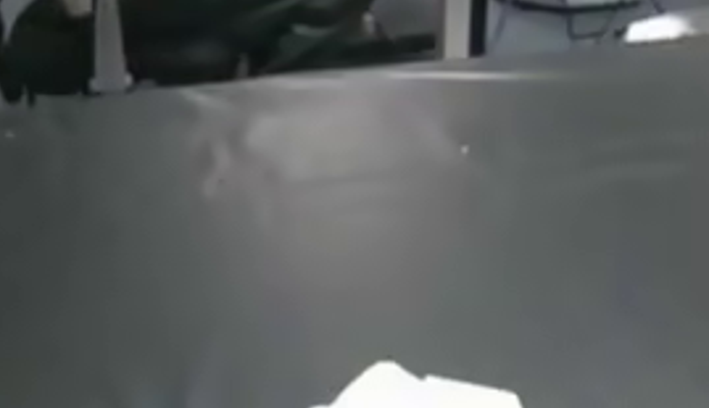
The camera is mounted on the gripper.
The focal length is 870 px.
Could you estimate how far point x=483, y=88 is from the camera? I'd say 571 millimeters.
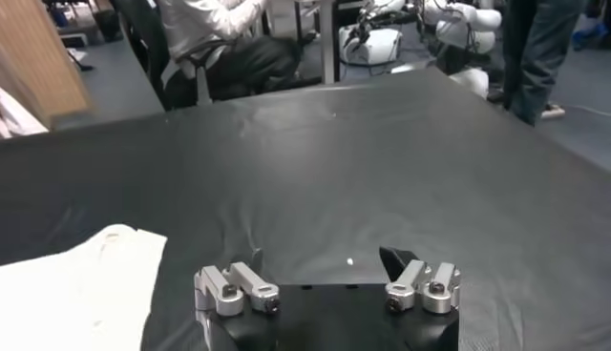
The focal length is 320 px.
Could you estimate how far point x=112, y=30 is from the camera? I'd say 4400 millimeters.
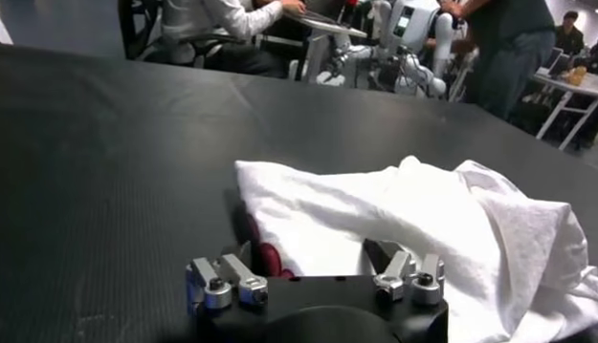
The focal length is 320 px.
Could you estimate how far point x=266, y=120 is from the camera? I'd say 410 millimeters.
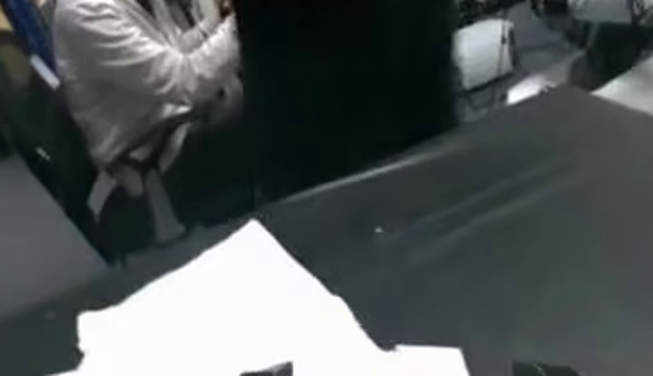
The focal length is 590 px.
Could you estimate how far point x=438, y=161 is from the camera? I'd say 523 millimeters.
